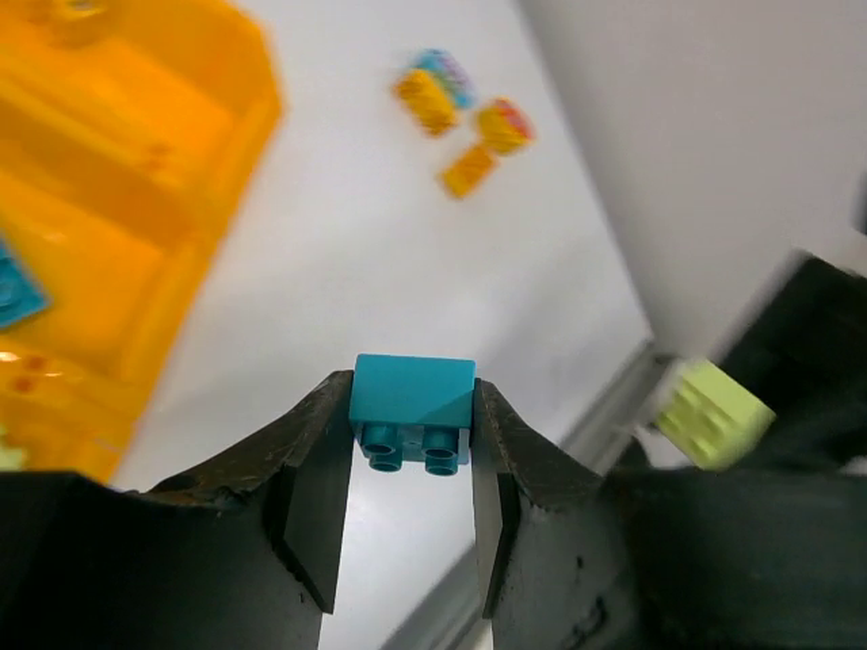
Which word wrongly describes where the teal lego located at 411,405 is relative to the yellow-green lego located at 714,420, left or right?

right

From the camera's view, which side of the teal lego located at 411,405 should I push, left or right, to slide it toward the yellow-green lego located at 714,420?

left

A rangefinder aimed at the teal lego located at 411,405 accidentally measured the yellow-green lego located at 714,420 instead. Is the resulting reading for the teal lego located at 411,405 too high or too low?

too high

